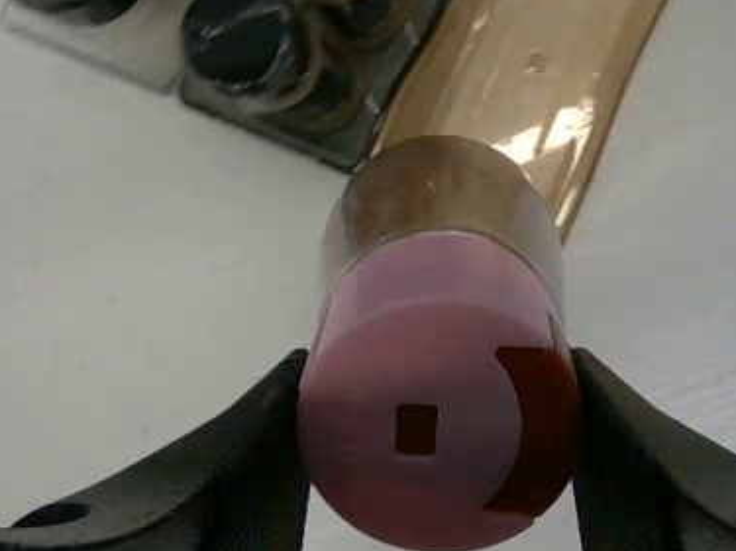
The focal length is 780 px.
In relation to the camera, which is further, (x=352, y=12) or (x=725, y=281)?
(x=725, y=281)

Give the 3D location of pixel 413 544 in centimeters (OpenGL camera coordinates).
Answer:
(0.8, -4.5, -12.9)

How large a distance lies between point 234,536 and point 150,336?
11.74 inches

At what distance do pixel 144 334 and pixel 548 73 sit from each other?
0.740 ft

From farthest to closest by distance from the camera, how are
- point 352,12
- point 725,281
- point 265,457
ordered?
point 725,281
point 352,12
point 265,457

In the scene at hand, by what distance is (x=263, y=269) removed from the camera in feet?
1.21

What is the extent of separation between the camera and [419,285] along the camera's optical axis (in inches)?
4.78

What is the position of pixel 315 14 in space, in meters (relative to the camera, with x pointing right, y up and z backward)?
(-0.019, 0.095, -0.281)

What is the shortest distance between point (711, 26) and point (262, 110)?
204 mm

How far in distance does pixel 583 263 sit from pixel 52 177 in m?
0.26

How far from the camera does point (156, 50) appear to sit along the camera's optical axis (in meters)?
0.30

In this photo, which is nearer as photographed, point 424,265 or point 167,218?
point 424,265

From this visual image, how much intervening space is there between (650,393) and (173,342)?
0.22 meters

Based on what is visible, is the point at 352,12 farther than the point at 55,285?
No

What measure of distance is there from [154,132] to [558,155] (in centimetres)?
19.0

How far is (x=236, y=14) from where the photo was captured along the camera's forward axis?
0.26 m

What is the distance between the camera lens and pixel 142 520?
0.08 meters

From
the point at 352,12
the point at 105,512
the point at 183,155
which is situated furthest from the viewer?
the point at 183,155

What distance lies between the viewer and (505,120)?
1.137 feet

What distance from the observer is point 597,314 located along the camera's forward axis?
13.45 inches

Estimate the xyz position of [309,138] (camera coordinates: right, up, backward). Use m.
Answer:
(-0.025, 0.061, -0.345)

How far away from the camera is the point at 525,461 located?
122 mm

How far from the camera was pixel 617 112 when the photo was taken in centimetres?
33.7
